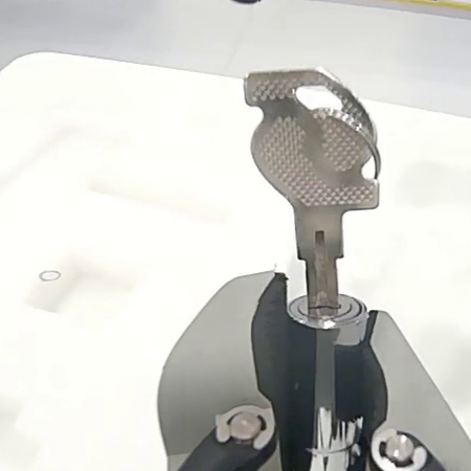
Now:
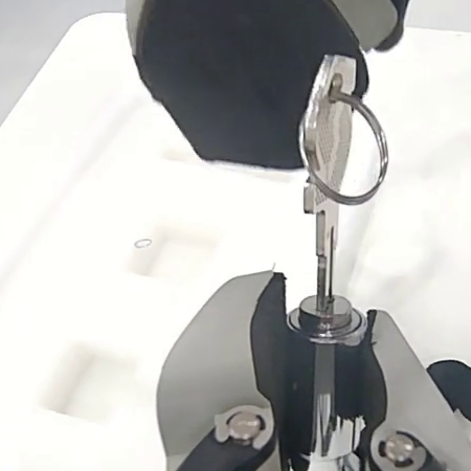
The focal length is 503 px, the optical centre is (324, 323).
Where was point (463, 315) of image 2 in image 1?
hidden
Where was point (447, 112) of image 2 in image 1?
[395, 177]
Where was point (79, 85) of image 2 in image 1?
[12, 116]
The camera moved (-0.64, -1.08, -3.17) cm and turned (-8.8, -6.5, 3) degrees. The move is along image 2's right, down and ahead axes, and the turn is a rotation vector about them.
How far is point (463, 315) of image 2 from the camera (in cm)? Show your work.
In image 1: hidden, so can't triangulate
Estimated depth ≈ 31.9 cm
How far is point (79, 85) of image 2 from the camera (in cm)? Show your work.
In image 1: (12, 116)
Lens distortion: too large to triangulate
Estimated depth ≈ 44.4 cm
